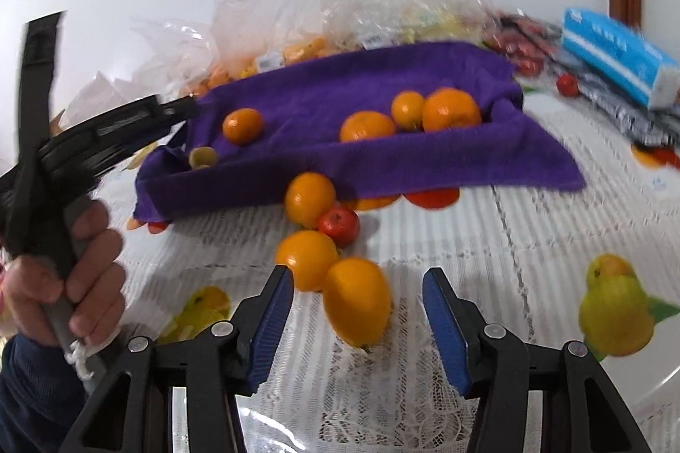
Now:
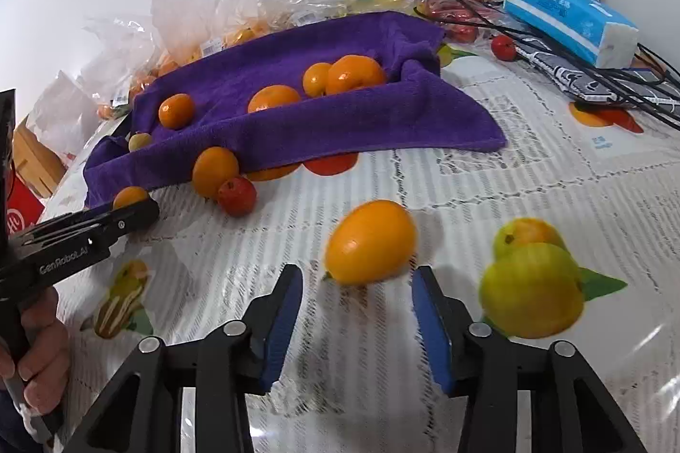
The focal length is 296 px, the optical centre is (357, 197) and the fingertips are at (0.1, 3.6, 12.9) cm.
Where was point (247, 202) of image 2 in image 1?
[353, 234]
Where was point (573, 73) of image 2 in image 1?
[632, 115]
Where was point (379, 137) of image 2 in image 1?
[478, 174]
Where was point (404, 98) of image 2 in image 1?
[508, 138]
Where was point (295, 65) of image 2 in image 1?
[368, 89]
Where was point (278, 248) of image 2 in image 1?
[392, 282]
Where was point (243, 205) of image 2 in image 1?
[349, 237]
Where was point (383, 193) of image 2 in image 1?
[490, 230]
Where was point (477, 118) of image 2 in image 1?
[564, 160]
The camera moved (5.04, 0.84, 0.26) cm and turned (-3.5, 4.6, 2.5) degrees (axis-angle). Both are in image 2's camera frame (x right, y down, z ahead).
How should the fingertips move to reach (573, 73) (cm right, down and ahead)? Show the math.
In image 1: (632, 115)
Lens distortion: too large to triangulate
Estimated depth: about 18.4 cm
Right of the camera: about 18.4 cm
Down from the camera: about -10.6 cm
From the fingertips = (right, down, depth) - fingertips = (18.4, -10.6, 18.4) - (0.1, 3.6, 12.9) = (18.3, -14.2, 5.5) cm
Between the fingers? no
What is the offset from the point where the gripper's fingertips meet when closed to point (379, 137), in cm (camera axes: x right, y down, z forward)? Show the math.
In image 1: (478, 174)
Lens distortion: too large to triangulate
Estimated depth: about 18.1 cm
Right of the camera = (x - centre x) * depth / focal length = (379 - 357) * 18.1 / 296 = 1.3 cm
Down from the camera = (y - centre y) * depth / focal length = (137 - 197) * 18.1 / 296 = -3.7 cm
From the fingertips = (right, down, depth) - fingertips = (1.3, -3.7, 18.1) - (0.1, 3.6, 12.9) = (1.2, -7.3, 5.2) cm
Between the fingers? no
